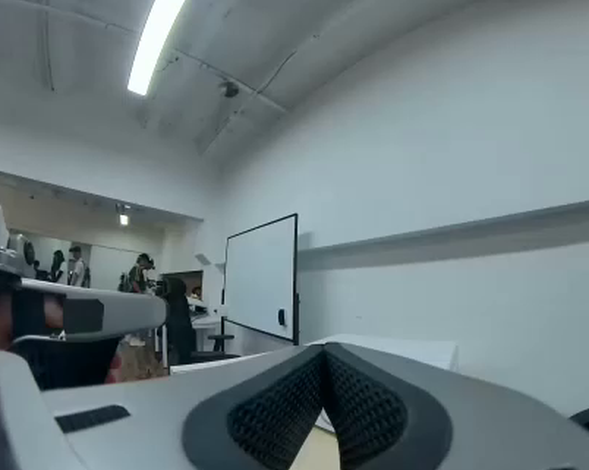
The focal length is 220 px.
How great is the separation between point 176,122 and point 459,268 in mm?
3455

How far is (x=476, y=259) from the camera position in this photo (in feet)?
2.80

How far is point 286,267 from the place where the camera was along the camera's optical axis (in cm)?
155.7

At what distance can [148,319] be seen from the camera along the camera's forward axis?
14.8 cm

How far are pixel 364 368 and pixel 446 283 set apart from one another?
117.4cm

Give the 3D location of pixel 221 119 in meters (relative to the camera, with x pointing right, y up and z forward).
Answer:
(-0.956, 1.462, 2.655)

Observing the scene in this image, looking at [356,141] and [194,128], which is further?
[194,128]

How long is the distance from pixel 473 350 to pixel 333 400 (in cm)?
117.7

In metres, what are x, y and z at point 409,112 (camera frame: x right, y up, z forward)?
(0.688, 0.780, 1.156)

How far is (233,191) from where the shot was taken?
9.932 ft

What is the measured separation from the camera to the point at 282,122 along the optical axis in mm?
2388

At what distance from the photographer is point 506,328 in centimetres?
68.0

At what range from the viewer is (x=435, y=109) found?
1.02 m

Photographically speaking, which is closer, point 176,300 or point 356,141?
point 356,141

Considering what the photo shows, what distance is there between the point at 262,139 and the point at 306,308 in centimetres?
205.3

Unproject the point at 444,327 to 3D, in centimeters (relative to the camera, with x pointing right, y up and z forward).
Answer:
(75.5, -48.0, 91.7)

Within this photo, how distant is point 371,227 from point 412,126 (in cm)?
67.0

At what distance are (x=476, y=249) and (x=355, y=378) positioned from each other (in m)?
1.17

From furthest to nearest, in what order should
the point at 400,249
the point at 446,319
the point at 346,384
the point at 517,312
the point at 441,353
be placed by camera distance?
1. the point at 400,249
2. the point at 446,319
3. the point at 517,312
4. the point at 441,353
5. the point at 346,384

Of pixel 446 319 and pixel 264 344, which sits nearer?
pixel 446 319

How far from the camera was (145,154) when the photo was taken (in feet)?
9.19

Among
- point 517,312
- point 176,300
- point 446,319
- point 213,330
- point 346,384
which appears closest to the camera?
point 346,384

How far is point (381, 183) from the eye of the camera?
1.24 metres
